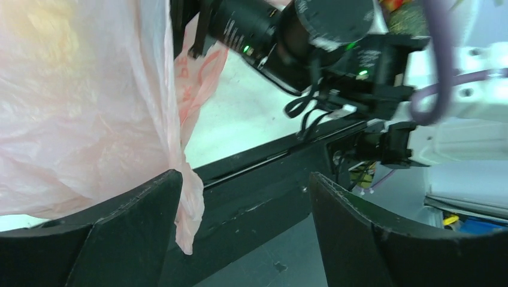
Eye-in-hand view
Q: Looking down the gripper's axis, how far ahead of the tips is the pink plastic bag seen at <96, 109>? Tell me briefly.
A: 14.6 cm.
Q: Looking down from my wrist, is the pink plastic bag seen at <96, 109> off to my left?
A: Yes
